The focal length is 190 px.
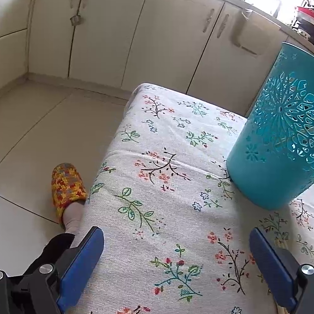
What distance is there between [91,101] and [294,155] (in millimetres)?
1079

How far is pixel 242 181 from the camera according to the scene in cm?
19.2

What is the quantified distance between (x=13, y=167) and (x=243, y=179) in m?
0.771

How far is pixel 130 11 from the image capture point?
0.776 m

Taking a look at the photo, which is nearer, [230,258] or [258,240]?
[258,240]

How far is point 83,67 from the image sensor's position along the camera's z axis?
100.8cm

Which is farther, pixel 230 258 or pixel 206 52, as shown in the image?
pixel 206 52

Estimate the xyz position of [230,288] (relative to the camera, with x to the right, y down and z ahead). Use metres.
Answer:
(0.054, 0.099, 0.114)

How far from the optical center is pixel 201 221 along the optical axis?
0.155 metres

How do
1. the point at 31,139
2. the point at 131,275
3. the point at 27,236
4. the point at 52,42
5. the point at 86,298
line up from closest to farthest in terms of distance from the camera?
1. the point at 86,298
2. the point at 131,275
3. the point at 27,236
4. the point at 31,139
5. the point at 52,42

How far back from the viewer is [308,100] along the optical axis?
0.114 meters

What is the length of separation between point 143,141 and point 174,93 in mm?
159

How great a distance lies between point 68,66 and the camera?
1011mm

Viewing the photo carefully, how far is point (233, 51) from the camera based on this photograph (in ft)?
2.684

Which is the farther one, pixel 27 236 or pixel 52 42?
pixel 52 42

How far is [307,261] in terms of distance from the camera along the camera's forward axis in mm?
143

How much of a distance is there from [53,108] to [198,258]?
3.414ft

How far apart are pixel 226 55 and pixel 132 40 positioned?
0.483 metres

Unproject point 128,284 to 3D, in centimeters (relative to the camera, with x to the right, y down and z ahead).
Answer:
(-2.0, 7.9, 10.2)

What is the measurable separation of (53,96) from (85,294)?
1.166 metres

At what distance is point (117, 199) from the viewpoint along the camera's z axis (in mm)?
147

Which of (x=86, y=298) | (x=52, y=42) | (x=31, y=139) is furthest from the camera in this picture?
(x=52, y=42)

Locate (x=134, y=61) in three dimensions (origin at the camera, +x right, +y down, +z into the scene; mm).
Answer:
(-130, -516, 954)
